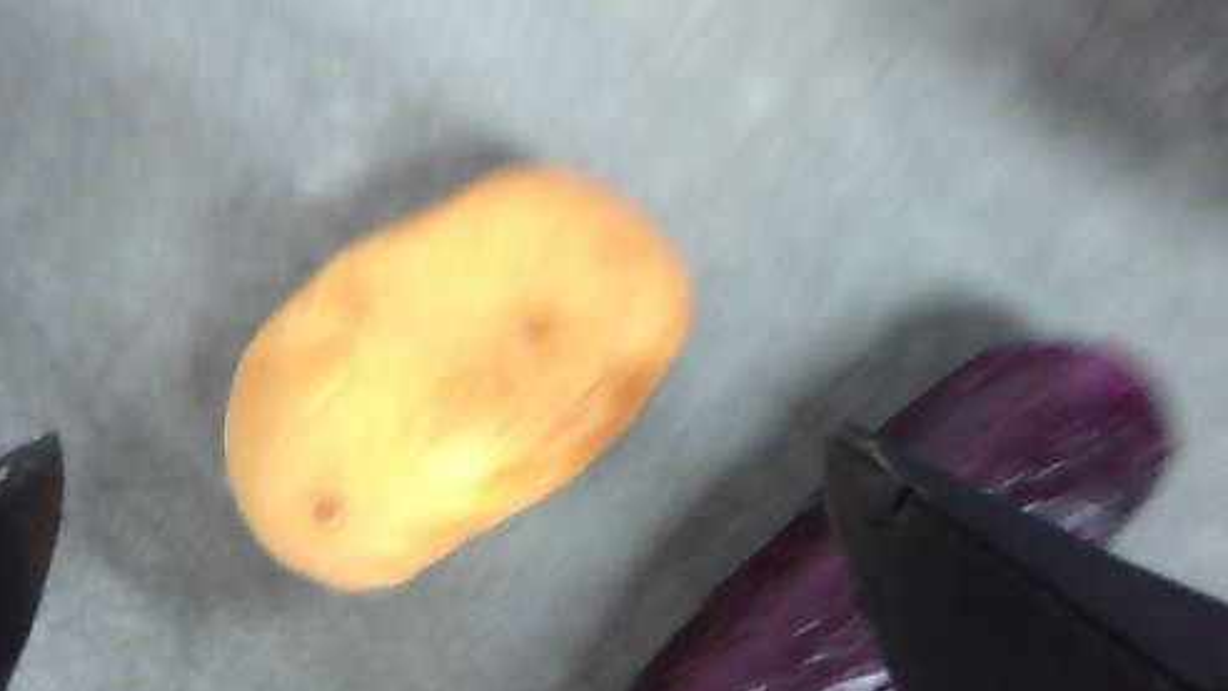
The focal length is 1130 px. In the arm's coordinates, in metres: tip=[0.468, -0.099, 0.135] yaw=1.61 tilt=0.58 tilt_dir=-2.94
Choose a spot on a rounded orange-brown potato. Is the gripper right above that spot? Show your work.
Rounded orange-brown potato: pixel (482, 343)
Spot straight below the gripper: (490, 471)
Offset right in the image ≈ -0.001 m
Offset up in the image ≈ 0.022 m
Image right, in the arm's axes = (cos(yaw), sin(yaw)) = (cos(1.61), sin(1.61)) = (-0.039, 0.999)
Image up, in the arm's axes = (-sin(yaw), cos(yaw)) = (-0.999, -0.039)
Move = offset right × image right + offset up × image up = -0.001 × (-0.039, 0.999) + 0.022 × (-0.999, -0.039) = (-0.022, -0.002) m
New position = tip + move = (0.468, -0.099) + (-0.022, -0.002) = (0.446, -0.101) m
Distance to move = √((-0.022)² + (-0.002)²) = 0.022 m
Lined up (within 0.02 m)? 0.022 ≥ 0.02, so no
